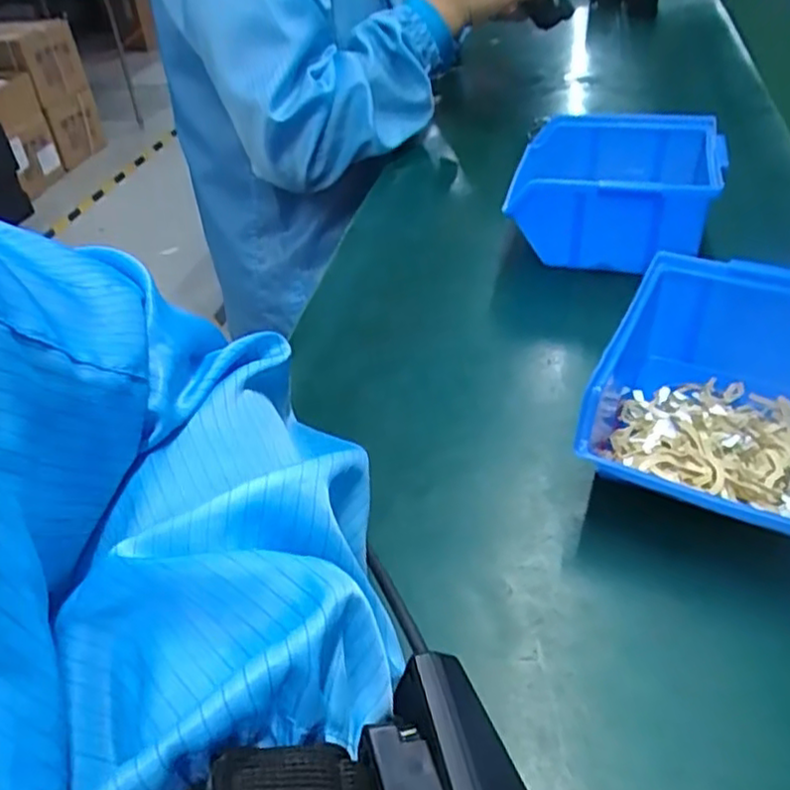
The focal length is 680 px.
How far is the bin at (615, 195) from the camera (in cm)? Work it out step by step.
Opposite edges: (506, 193), (720, 193)
True size ≈ 14.6 cm
Size in pixels = 720 - 506 = 214 px
Depth = focal length * true size / size in pixels = 680 * 14.6 / 214 = 46.4 cm
